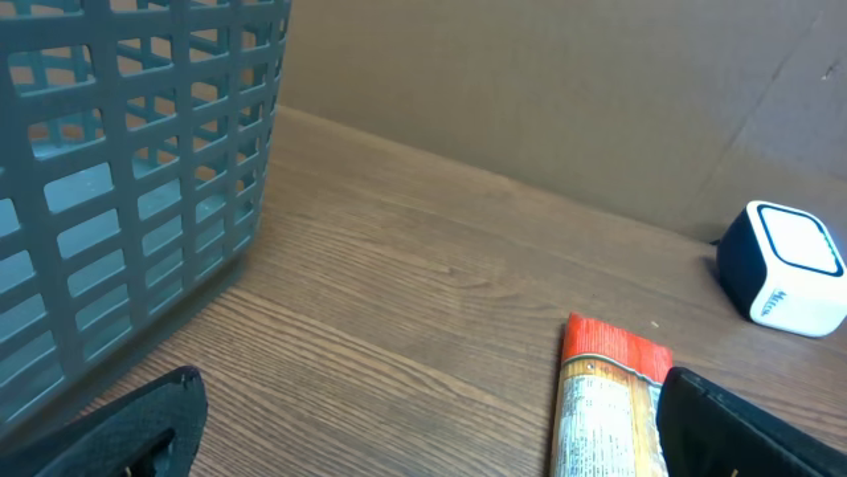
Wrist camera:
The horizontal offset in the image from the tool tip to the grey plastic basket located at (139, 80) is 11 cm left.
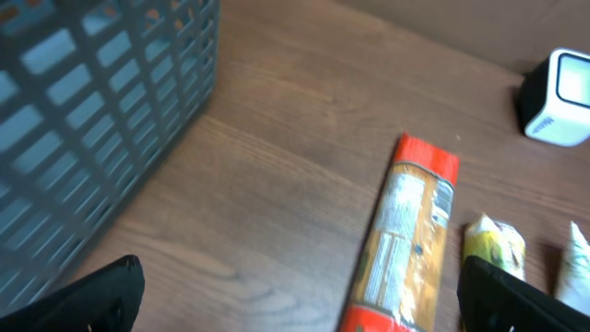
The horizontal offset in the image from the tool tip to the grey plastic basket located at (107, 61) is 12 cm left.
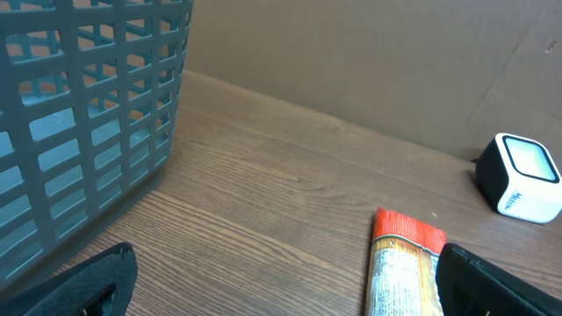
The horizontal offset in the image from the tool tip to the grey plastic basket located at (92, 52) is 11 cm left.
